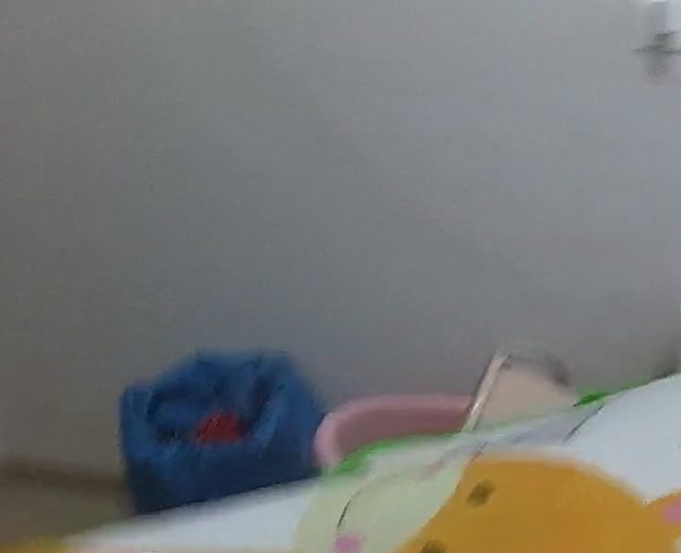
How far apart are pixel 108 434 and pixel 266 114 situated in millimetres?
768

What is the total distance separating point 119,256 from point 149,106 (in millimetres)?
296

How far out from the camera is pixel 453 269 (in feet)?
3.738

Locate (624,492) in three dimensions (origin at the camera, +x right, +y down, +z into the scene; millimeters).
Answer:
(180, 134, 406)

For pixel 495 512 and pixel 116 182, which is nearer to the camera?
pixel 495 512

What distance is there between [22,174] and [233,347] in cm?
57.7

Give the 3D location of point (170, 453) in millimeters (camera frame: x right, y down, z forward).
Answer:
(-268, 268, 1053)

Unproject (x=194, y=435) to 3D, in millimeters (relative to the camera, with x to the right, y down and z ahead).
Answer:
(-269, 283, 1246)

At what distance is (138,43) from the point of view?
119.6cm

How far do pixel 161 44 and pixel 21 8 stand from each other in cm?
35.1

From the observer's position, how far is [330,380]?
125.4 cm

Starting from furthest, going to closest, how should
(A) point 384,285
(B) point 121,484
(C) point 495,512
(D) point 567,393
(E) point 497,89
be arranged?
1. (B) point 121,484
2. (A) point 384,285
3. (E) point 497,89
4. (D) point 567,393
5. (C) point 495,512

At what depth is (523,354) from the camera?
958mm

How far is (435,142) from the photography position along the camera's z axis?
109.7 cm

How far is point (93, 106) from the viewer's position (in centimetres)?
125.5

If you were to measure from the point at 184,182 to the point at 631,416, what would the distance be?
92.2 centimetres

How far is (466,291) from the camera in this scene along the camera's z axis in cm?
114.2

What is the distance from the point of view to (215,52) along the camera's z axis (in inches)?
45.77

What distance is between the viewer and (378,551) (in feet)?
1.341

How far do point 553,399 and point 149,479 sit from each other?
2.085 ft

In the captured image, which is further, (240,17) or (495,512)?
(240,17)

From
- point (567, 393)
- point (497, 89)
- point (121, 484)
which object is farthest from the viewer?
point (121, 484)

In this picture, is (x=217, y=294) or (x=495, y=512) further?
(x=217, y=294)
